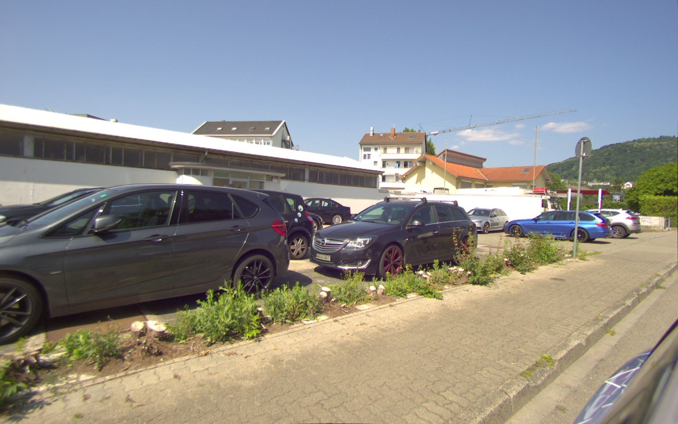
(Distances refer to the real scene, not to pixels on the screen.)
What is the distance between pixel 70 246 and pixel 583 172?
36.6 ft

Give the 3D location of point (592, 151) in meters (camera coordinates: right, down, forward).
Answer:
(6.87, -1.45, 9.33)

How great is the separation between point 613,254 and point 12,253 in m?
13.8

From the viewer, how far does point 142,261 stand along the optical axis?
399cm

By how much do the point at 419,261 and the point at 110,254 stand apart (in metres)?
5.35

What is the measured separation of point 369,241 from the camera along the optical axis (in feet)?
20.8

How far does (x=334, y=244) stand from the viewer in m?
6.43

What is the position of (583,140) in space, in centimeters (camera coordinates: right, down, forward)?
(674, -177, 950)

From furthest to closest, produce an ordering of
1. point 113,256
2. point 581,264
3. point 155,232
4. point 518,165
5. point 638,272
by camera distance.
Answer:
point 518,165 > point 581,264 > point 638,272 > point 155,232 > point 113,256

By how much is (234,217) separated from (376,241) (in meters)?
2.67

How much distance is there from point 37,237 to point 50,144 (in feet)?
44.3

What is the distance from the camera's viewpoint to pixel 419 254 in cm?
712

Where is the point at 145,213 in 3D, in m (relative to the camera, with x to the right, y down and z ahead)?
(-2.85, 0.08, 5.30)

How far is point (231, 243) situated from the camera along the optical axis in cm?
471

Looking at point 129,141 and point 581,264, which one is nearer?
point 581,264

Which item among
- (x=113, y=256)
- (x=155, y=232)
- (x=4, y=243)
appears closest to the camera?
(x=4, y=243)

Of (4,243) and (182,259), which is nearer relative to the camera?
(4,243)

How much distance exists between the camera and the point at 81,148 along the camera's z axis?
14.5 metres

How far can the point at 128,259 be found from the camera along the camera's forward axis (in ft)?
12.9

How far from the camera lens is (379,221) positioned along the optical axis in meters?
7.16

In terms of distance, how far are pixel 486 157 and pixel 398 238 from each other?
56756 mm

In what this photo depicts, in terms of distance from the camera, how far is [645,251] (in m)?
12.6

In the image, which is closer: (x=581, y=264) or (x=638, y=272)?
(x=638, y=272)
